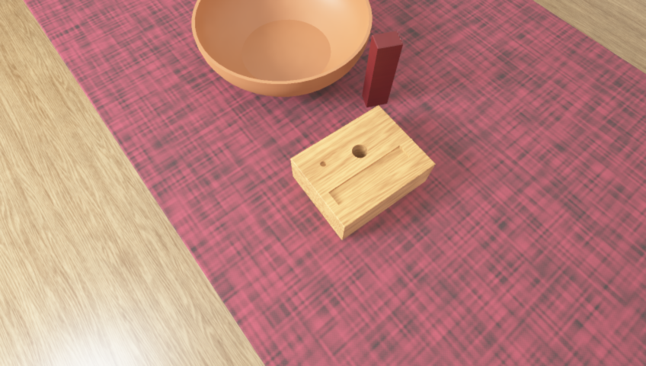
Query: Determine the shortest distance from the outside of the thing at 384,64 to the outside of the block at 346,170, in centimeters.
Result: 2.6 cm.
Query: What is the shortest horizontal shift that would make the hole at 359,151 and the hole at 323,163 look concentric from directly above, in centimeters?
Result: 3.9 cm.
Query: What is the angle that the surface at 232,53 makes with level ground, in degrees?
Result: 30 degrees.
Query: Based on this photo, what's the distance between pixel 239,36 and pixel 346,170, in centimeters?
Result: 24.8 cm.
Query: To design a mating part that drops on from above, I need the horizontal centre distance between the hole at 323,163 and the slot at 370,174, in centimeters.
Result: 4.6 cm.
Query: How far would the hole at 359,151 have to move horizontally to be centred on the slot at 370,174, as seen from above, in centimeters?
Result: 2.7 cm.
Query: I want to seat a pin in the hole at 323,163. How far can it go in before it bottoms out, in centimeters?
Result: 0.3 cm.
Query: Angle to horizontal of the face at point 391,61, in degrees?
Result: 90 degrees.
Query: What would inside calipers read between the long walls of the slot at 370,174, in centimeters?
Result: 1.6 cm.
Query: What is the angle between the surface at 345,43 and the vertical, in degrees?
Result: 54 degrees.
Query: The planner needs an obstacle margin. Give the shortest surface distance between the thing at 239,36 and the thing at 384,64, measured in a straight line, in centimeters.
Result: 1.4 cm.
